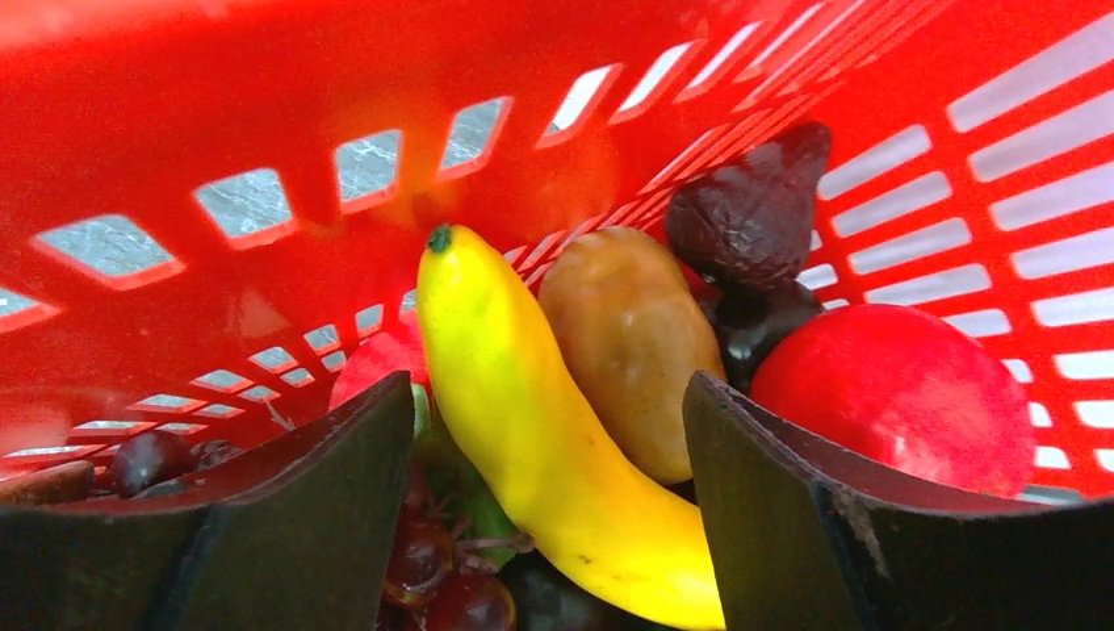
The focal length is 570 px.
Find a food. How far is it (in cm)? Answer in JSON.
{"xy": [616, 531], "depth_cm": 14.6}
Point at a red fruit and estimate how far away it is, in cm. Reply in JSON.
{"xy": [875, 375], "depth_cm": 16.0}
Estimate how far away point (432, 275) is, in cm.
12.4
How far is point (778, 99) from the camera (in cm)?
14.9
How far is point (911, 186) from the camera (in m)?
0.181
